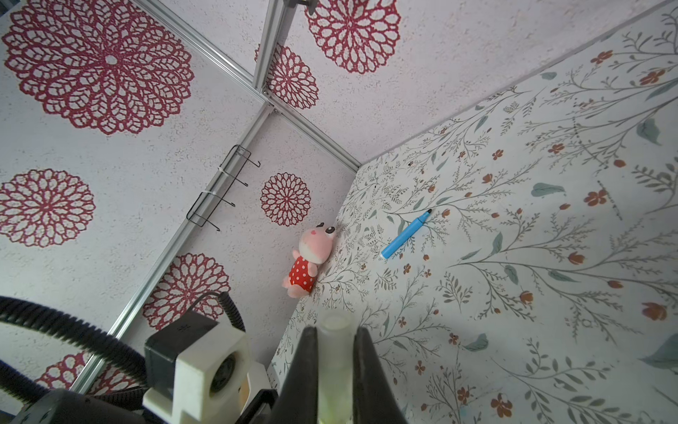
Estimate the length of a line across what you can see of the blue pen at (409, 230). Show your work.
True size ~ 12.0 cm
Edges: (383, 257), (431, 209)
Apparent size = sqrt((431 - 383)**2 + (257 - 209)**2) = 68 px
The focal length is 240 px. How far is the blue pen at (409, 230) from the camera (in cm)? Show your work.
Depth = focal length * true size / apparent size = 240 * 12.0 / 68 = 42.4 cm
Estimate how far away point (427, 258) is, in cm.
36.7
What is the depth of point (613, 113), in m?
0.250
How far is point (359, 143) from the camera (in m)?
0.800
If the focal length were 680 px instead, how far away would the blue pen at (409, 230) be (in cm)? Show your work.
Depth = focal length * true size / apparent size = 680 * 12.0 / 68 = 120.0 cm
